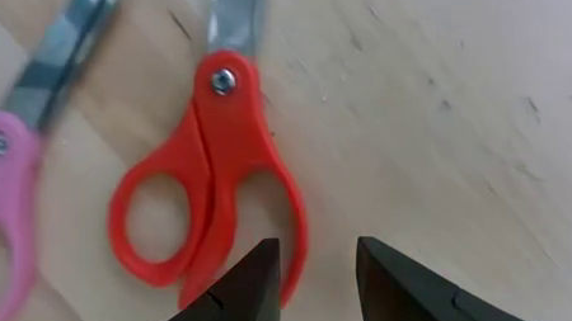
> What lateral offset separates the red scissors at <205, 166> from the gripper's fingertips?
Left by 32 mm
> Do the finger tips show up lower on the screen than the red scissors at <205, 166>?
Yes
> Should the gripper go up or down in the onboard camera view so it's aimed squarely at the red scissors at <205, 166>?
Up
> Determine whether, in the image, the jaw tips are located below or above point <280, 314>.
Above
